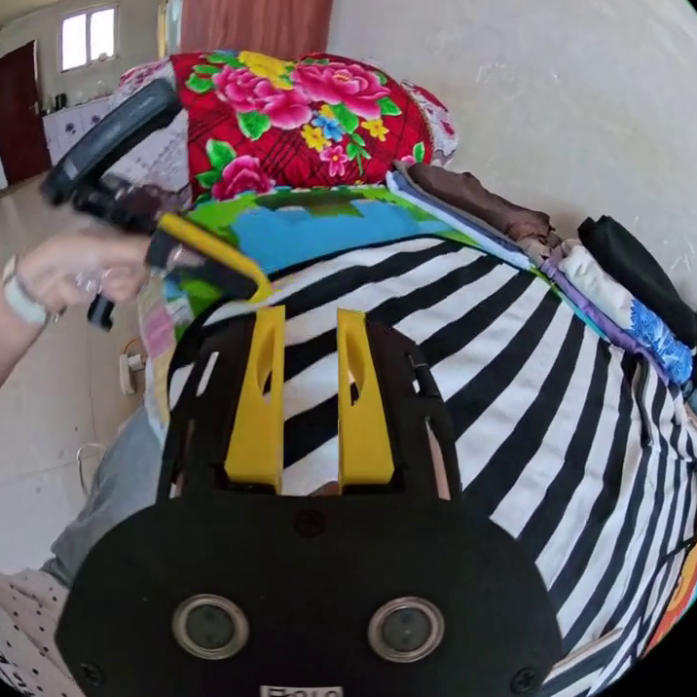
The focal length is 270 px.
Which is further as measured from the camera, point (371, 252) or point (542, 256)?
point (542, 256)

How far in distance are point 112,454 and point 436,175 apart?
920mm

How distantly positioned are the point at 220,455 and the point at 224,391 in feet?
0.07

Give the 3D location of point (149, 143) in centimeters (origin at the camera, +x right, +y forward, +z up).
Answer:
(-34.8, 31.1, 35.9)

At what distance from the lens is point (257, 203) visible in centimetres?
45.7

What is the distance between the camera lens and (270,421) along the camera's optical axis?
7.2 cm

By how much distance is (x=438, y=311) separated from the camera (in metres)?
0.36

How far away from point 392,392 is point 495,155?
106.1 cm

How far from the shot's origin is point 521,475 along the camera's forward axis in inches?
9.25

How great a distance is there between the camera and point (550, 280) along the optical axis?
0.52m

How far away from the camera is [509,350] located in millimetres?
343

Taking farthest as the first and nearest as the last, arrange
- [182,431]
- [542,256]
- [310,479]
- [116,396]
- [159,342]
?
[116,396], [542,256], [159,342], [310,479], [182,431]

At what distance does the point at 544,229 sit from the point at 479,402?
0.54 m

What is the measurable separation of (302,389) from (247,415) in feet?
0.60

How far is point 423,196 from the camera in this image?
1.978ft

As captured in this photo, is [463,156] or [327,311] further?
[463,156]

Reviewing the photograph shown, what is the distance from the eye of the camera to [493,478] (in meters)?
0.23

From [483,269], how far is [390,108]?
56.8 centimetres

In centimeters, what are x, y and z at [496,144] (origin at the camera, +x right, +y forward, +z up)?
(54.4, 70.7, 66.9)

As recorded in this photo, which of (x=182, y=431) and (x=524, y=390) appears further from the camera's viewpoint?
(x=524, y=390)

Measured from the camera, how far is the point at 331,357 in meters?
0.28

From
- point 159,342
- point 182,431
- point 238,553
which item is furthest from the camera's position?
point 159,342

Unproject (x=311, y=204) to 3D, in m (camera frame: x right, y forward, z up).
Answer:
(-0.071, 0.497, 0.287)
